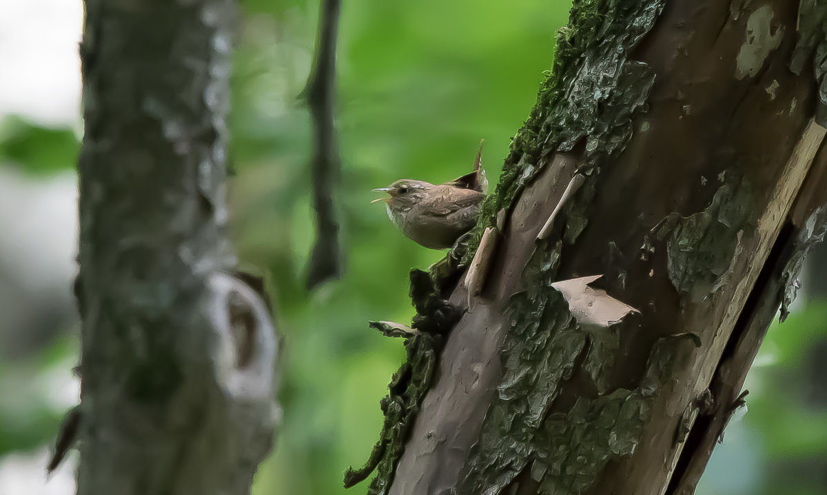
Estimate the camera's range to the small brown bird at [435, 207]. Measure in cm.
68.6 centimetres.

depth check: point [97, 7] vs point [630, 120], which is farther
Point [97, 7].

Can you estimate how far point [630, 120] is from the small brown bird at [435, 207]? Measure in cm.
19.6 centimetres.

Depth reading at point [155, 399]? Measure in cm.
79.9 centimetres.

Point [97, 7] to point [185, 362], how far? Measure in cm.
31.0 centimetres.

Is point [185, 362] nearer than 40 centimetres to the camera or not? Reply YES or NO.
NO.

